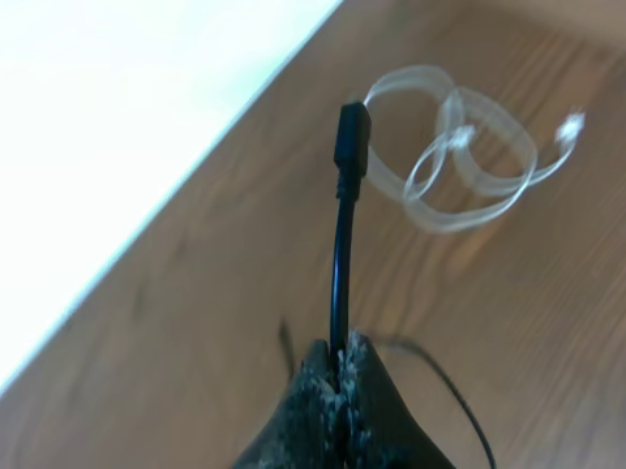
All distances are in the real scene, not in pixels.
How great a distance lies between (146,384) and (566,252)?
46.5 centimetres

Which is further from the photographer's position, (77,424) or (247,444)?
(77,424)

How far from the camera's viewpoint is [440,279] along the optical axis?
15.65 inches

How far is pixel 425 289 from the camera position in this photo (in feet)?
1.31

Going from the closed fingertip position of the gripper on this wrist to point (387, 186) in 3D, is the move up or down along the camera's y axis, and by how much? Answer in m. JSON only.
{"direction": "up", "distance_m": 0.085}

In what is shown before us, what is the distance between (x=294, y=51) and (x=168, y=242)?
299 mm

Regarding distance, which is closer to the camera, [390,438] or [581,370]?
[390,438]

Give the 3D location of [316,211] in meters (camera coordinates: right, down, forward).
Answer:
(0.004, -0.026, 0.476)

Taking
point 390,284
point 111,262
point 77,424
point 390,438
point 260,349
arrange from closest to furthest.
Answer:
1. point 390,438
2. point 390,284
3. point 260,349
4. point 77,424
5. point 111,262

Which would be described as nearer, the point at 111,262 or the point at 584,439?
the point at 584,439

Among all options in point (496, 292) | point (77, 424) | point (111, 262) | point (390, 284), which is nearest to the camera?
point (496, 292)

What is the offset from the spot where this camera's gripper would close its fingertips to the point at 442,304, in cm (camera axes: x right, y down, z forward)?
(11.7, 3.1, 29.4)

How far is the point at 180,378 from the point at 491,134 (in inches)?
16.75

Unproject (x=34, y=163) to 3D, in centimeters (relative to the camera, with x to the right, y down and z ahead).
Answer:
(-28.1, -7.2, 43.7)

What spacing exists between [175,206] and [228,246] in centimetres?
11.1

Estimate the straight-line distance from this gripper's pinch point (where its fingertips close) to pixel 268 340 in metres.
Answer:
0.37

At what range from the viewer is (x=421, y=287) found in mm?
402

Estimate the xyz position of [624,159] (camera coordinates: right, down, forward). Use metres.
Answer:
(0.277, -0.067, 0.361)

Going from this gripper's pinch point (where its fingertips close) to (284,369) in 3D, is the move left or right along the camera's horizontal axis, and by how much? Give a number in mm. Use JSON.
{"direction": "left", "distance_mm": 32}

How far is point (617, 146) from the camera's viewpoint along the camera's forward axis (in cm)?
36.7

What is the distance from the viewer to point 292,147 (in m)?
0.52

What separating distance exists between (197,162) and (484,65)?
36.9 centimetres

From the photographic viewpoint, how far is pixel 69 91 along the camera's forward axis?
16.43 inches

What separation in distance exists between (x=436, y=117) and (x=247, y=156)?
0.775 feet

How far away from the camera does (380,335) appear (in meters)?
0.41

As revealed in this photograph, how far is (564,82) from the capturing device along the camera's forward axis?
0.41 meters

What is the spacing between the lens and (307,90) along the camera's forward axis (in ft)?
1.76
